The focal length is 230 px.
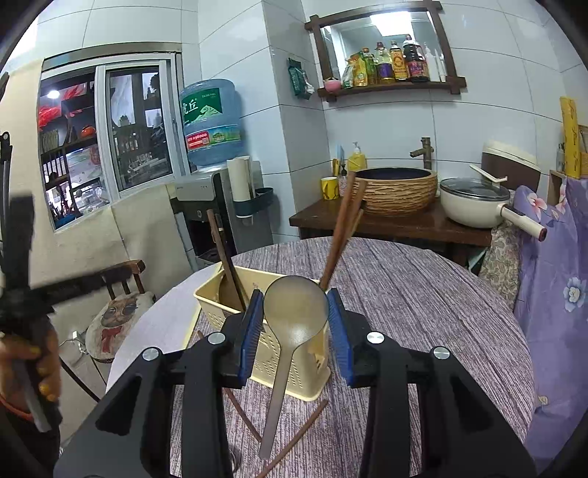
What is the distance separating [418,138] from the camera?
0.903 metres

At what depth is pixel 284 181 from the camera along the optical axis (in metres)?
0.965

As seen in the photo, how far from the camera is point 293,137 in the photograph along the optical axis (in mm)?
922

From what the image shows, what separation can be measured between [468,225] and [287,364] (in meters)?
0.757

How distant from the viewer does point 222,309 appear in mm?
213

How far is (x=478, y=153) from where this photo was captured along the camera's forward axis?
0.747 meters

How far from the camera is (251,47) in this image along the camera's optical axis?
0.739m

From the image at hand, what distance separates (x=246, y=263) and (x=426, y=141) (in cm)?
89.6

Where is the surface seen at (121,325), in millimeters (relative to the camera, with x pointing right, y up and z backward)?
(-565, -287, -536)

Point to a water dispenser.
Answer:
[210,177]

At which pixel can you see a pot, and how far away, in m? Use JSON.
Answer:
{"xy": [474, 202], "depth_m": 0.515}

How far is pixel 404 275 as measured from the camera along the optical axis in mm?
449

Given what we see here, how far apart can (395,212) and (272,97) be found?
2.206 ft

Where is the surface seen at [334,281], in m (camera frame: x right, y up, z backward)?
(0.086, -0.093, -0.475)

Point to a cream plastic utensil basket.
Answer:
(290, 362)

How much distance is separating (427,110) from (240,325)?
116.9 centimetres

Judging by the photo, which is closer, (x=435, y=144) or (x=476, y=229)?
(x=476, y=229)

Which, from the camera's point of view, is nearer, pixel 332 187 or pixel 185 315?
pixel 185 315

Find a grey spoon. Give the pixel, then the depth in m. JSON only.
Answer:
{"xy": [294, 316], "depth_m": 0.114}

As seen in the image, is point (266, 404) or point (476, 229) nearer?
point (266, 404)

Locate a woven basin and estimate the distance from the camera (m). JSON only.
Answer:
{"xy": [397, 191], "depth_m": 0.691}

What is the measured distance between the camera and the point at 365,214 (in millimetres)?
833
